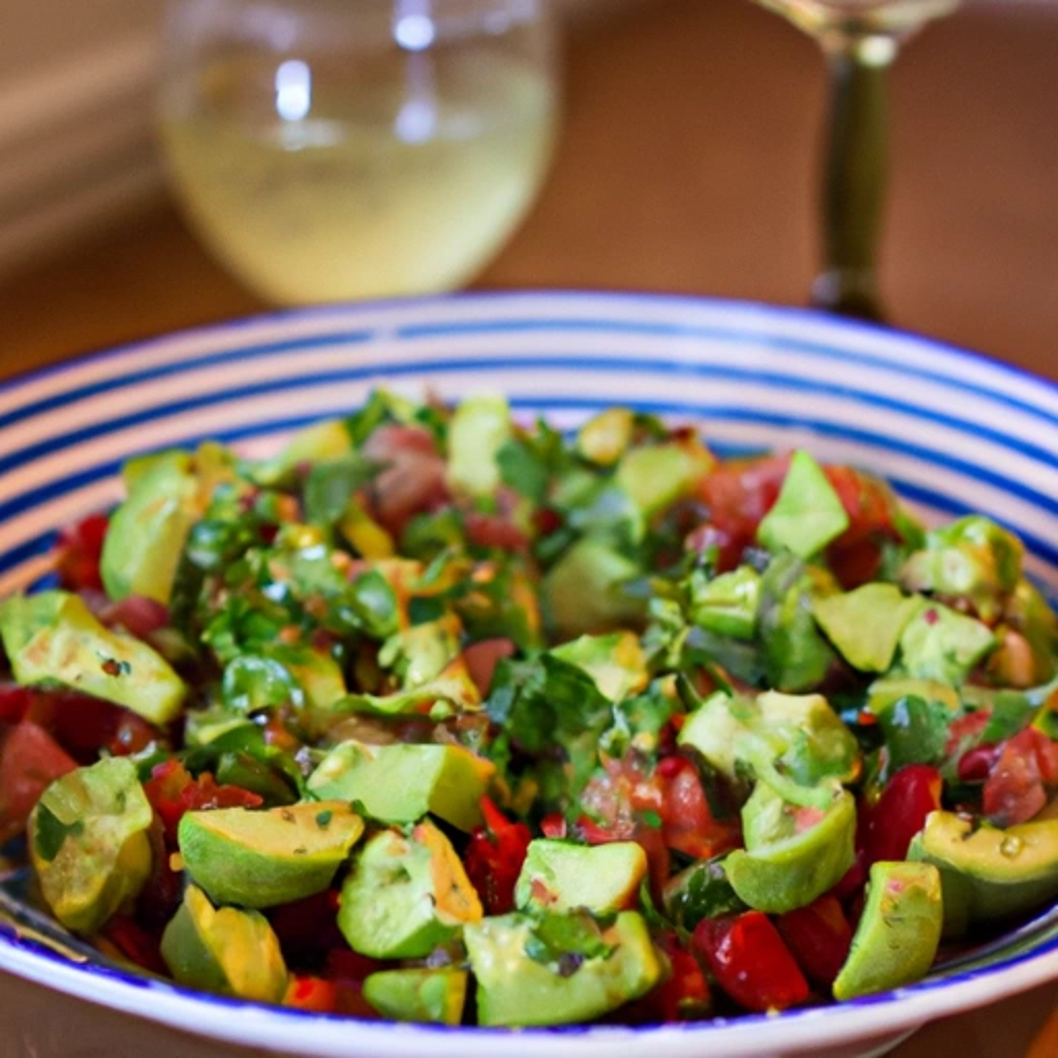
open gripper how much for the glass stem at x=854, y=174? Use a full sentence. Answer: Width-wise, the glass stem at x=854, y=174 comes in at 1.5 cm.
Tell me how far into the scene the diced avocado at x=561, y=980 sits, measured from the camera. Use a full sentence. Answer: From where the picture was taken, the diced avocado at x=561, y=980 is about 36.5 cm away.
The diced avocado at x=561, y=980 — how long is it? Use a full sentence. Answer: Measured along its longest side, the diced avocado at x=561, y=980 is about 2.7 cm.
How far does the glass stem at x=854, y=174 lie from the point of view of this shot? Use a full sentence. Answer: The camera is separated from the glass stem at x=854, y=174 by 60.8 cm.
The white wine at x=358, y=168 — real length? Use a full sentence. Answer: Lengthwise, the white wine at x=358, y=168 comes in at around 9.5 cm.
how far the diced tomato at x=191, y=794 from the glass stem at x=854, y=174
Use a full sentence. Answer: The straight-line distance between the diced tomato at x=191, y=794 and the glass stem at x=854, y=174 is 27.5 cm.
